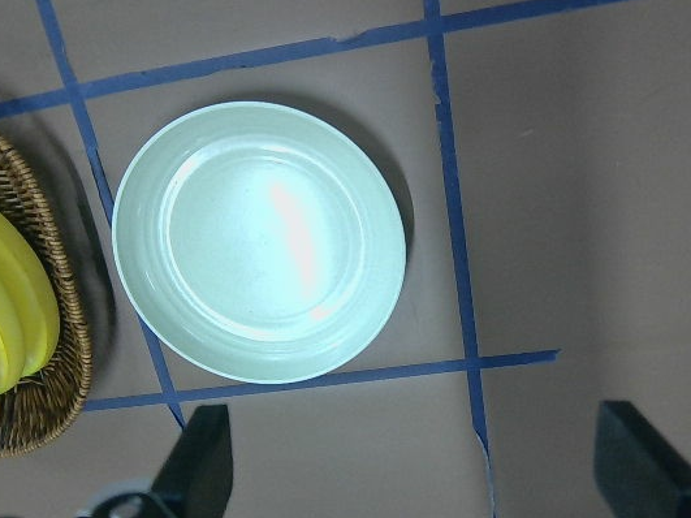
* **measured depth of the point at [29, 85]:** 16.2 in
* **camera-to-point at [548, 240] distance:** 16.1 in
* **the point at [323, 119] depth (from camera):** 15.6 in
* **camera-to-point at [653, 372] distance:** 17.1 in
